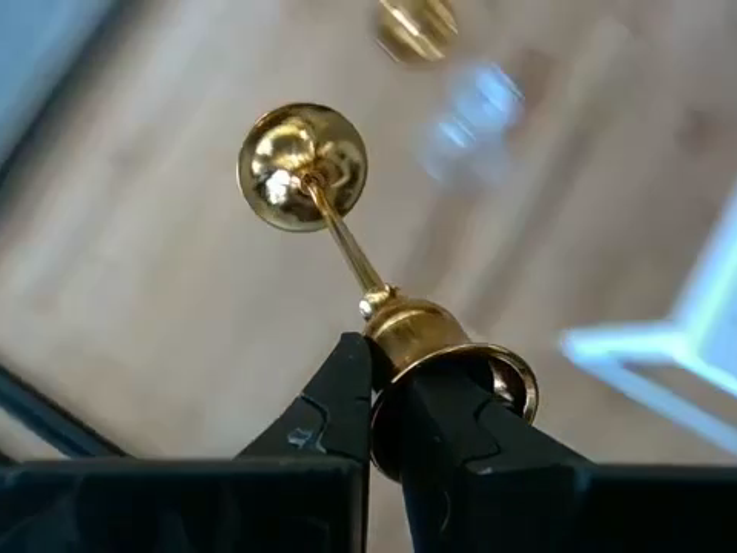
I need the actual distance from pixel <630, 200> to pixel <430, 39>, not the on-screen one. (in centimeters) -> 20.9 cm
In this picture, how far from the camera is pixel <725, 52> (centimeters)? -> 42.4 cm
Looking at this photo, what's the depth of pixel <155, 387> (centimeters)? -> 38.9 cm
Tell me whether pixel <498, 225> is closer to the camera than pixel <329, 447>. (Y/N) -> N
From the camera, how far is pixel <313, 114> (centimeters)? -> 16.4 cm
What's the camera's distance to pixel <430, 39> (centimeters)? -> 42.5 cm
